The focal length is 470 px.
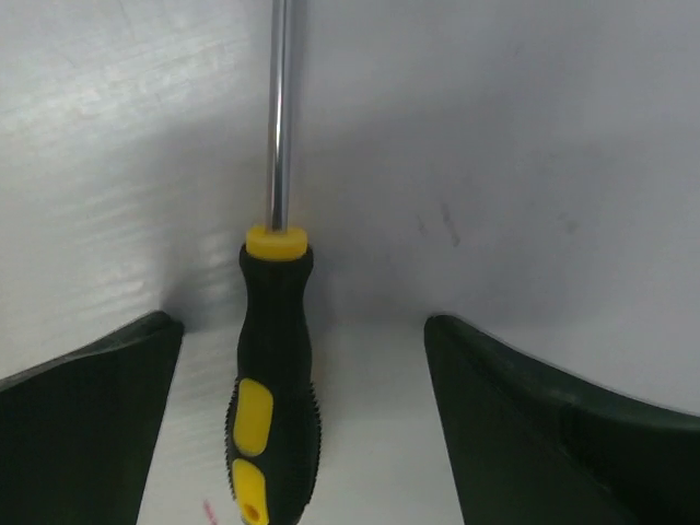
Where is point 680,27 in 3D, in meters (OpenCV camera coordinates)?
(0.088, -0.063, 0.134)

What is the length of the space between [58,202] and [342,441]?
0.130 m

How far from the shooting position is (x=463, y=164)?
0.142 metres

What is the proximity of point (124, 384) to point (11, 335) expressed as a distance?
0.267ft

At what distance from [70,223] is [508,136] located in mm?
133

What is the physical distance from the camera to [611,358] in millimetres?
178

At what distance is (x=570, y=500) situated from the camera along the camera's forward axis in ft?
0.236

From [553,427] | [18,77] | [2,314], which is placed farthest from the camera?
[2,314]

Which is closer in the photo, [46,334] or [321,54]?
[321,54]

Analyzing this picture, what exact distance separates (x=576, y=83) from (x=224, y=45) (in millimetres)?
98

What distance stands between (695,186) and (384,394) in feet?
0.392

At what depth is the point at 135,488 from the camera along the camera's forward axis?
0.108 m

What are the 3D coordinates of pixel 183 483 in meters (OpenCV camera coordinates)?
(-0.067, 0.089, 0.184)

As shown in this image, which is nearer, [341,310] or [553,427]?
[553,427]

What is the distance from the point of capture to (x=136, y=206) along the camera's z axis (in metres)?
0.137

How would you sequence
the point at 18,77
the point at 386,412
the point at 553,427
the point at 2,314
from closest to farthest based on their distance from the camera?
the point at 553,427
the point at 18,77
the point at 2,314
the point at 386,412

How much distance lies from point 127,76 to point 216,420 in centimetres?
12.1

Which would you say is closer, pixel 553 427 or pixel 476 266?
pixel 553 427

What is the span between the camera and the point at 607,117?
14.1 centimetres

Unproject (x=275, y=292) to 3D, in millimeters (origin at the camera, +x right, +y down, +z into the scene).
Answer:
(-22, 9, 133)

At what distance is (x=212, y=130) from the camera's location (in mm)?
130

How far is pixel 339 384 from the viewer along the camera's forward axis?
6.73 inches

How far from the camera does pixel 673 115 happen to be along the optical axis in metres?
0.143
